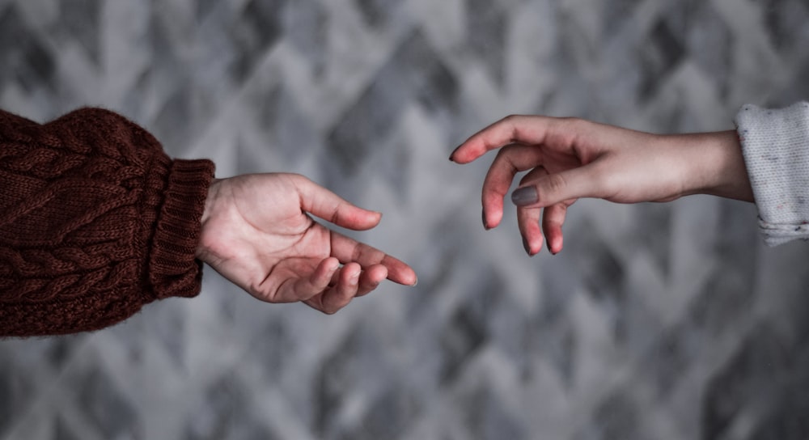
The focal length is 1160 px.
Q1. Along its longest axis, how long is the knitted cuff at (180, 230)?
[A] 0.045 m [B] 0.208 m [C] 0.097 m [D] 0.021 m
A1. [C] 0.097 m

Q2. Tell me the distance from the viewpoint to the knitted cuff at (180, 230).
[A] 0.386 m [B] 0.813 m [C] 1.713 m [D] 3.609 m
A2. [B] 0.813 m

